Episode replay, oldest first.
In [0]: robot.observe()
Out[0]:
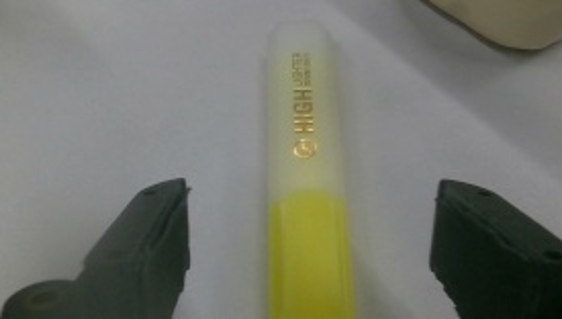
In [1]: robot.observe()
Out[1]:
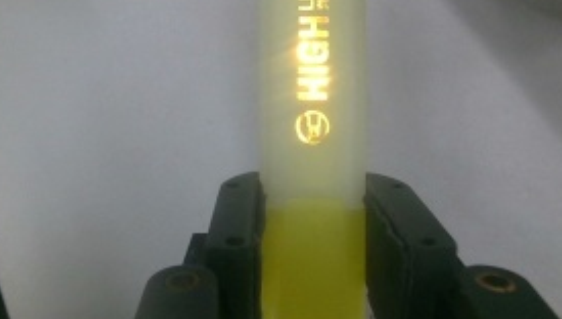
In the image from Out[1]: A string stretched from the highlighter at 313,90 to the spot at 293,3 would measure 1.8 centimeters.
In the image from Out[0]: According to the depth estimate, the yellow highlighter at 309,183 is 13.6 centimeters from the camera.
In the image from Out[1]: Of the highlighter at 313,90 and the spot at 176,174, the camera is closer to the highlighter at 313,90.
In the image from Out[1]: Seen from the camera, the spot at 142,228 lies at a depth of 15.0 centimeters.
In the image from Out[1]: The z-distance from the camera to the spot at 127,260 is 14.8 centimeters.
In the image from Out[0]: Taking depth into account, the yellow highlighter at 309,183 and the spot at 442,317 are 5.5 centimeters apart.
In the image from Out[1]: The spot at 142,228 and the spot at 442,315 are 11.0 centimeters apart.
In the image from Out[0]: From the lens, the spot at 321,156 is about 14.2 centimeters away.
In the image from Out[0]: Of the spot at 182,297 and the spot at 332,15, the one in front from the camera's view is the spot at 182,297.
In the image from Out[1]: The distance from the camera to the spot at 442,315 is 6.8 centimeters.
